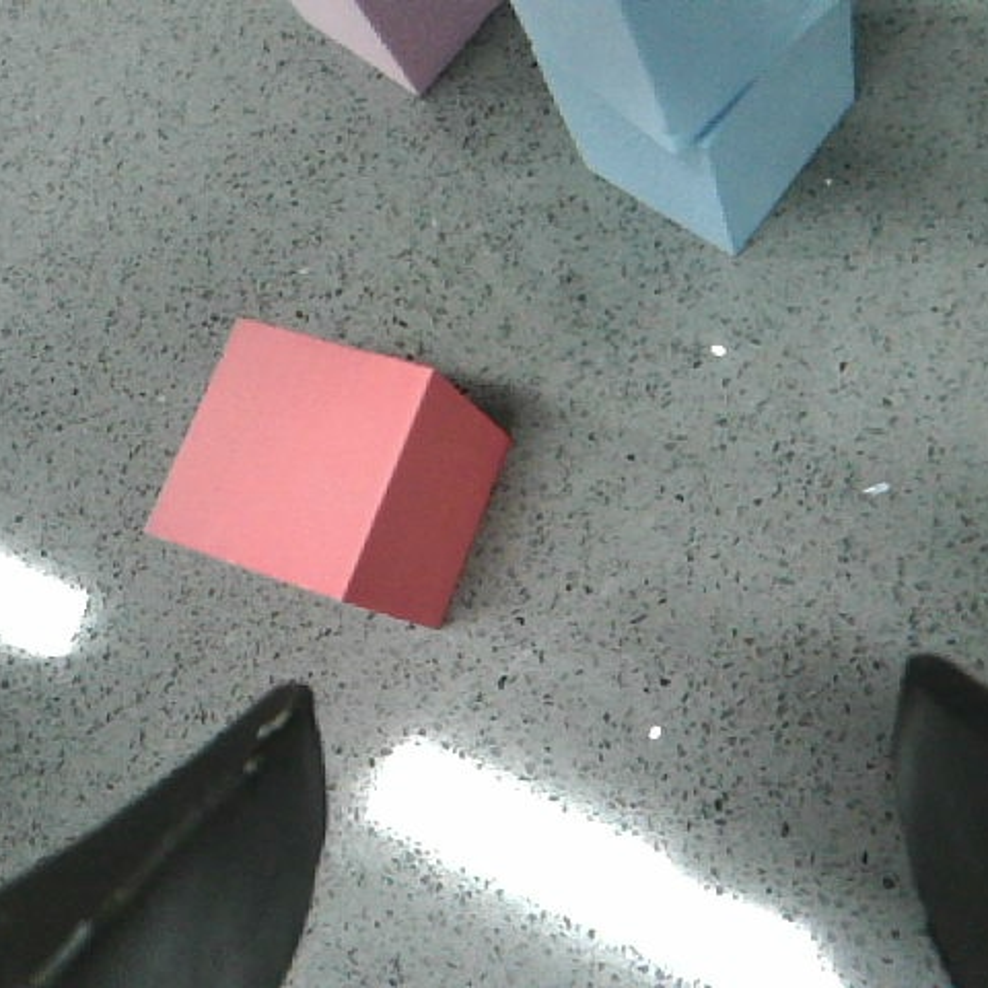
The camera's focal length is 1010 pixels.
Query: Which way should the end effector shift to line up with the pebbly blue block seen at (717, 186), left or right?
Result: Right
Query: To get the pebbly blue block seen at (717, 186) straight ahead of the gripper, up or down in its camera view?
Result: Up
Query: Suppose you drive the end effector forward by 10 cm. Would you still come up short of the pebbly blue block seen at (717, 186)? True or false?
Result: True
